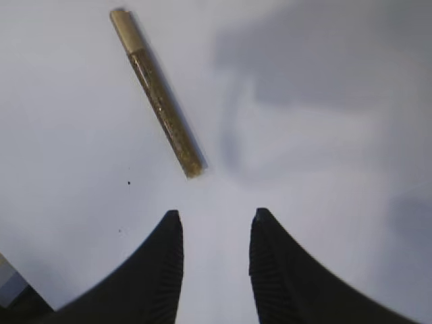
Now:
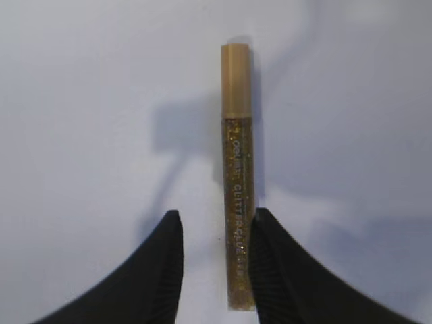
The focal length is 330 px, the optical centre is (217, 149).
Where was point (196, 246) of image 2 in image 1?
[158, 151]
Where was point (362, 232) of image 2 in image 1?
[252, 95]
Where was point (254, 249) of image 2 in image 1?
on the gripper
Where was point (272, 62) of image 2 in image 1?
[150, 16]
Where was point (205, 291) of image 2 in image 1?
[176, 179]
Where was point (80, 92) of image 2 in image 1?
[56, 87]
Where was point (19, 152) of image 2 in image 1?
[39, 139]
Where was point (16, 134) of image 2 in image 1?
[34, 129]
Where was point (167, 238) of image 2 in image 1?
on the gripper
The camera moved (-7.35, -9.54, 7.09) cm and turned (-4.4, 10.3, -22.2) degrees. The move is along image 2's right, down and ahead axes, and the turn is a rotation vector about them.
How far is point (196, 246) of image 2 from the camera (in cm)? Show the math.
Same point in image 1: (158, 151)
Lens distortion: small
Without the rotation = (158, 151) rotated by (4.4, -10.3, 22.2) degrees = (104, 90)
Shift in y = 90 − 246 = -156 px
Pixels from centre = 90 − 149 = -59 px
Depth = (focal length × move down − pixels from centre × move ahead) / shift = (330 × (-9.54) − (-59) × 7.09) / (-156) = (-3148.2 − (-418.31)) / (-156) = -2729.89 / (-156) = 17.5 cm
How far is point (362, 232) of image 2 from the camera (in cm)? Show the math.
Same point in image 1: (252, 95)
Lens distortion: small
Without the rotation = (252, 95) rotated by (4.4, -10.3, 22.2) degrees = (217, 76)
Shift in y = 76 − 232 = -156 px
Pixels from centre = 76 − 149 = -73 px
Depth = (focal length × move down − pixels from centre × move ahead) / shift = (330 × (-9.54) − (-73) × 7.09) / (-156) = (-3148.2 − (-517.57)) / (-156) = -2630.63 / (-156) = 16.9 cm
